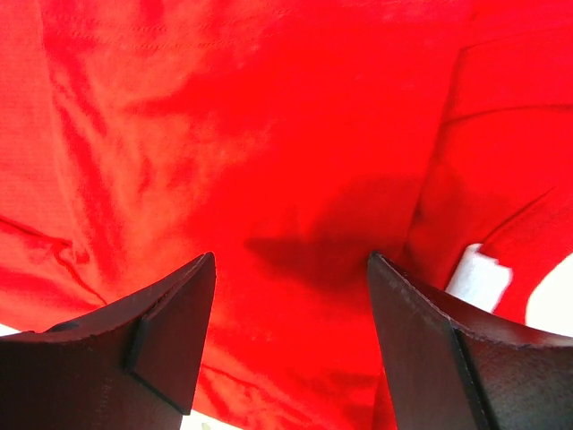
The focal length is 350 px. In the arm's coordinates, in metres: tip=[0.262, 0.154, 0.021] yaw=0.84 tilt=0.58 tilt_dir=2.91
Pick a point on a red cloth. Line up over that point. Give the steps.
Red cloth: pixel (291, 138)
Spot straight below the gripper: (297, 252)
Error right in the picture ≈ -0.002 m
Error up in the picture ≈ 0.050 m
Picture right, in the arm's axes = (cos(yaw), sin(yaw)) = (cos(0.84), sin(0.84)) = (0.667, 0.745)
Picture up, in the arm's axes = (-sin(yaw), cos(yaw)) = (-0.745, 0.667)
Move = error right × picture right + error up × picture up = -0.002 × (0.667, 0.745) + 0.050 × (-0.745, 0.667) = (-0.039, 0.032) m
Goal = tip + move = (0.262, 0.154) + (-0.039, 0.032) = (0.223, 0.186) m
Distance to move = √((-0.039)² + 0.032²) = 0.050 m
Lined up to begin with (within 0.02 m)? 0.050 ≥ 0.02, so no
